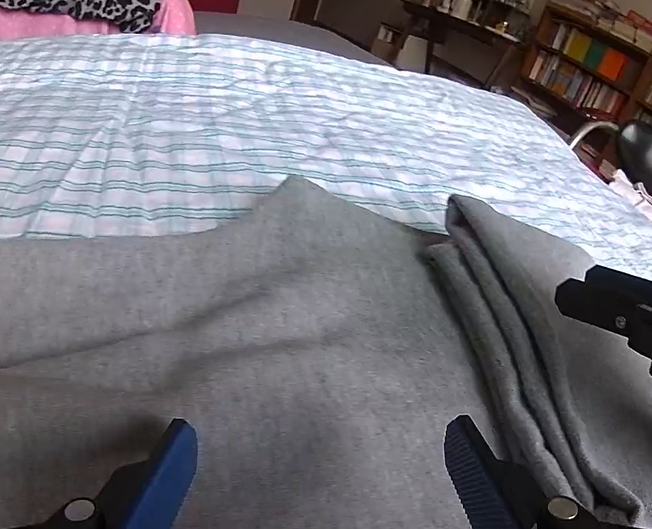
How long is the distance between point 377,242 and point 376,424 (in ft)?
0.446

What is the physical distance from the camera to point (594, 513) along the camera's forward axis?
0.412 ft

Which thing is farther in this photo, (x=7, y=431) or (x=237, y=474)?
(x=237, y=474)

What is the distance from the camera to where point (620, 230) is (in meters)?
0.514

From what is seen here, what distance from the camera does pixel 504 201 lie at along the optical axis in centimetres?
45.2

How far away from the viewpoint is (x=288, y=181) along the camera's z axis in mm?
281

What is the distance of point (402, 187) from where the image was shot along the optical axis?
39.7cm

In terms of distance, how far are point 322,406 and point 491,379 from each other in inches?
3.48

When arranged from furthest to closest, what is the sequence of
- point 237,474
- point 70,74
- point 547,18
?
1. point 547,18
2. point 70,74
3. point 237,474

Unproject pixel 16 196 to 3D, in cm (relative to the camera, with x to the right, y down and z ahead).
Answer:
(-21.8, -5.5, 24.2)

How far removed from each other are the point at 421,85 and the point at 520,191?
1.137ft

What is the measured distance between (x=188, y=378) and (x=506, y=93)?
2868 millimetres

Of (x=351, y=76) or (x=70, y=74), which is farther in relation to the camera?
(x=351, y=76)

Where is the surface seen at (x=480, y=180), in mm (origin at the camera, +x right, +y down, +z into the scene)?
(182, -103, 476)

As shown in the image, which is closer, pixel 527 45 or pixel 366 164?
pixel 366 164

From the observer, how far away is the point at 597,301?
0.170 metres

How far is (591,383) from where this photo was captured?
0.636ft

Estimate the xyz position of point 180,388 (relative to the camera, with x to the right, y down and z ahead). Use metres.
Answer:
(-0.051, 0.043, 0.139)

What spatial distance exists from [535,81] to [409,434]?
9.017 ft

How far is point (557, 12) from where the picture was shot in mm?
2018

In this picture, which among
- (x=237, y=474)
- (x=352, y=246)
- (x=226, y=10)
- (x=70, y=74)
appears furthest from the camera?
(x=226, y=10)

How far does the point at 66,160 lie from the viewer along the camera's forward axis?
11.55 inches

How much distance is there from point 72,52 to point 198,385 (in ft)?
1.921
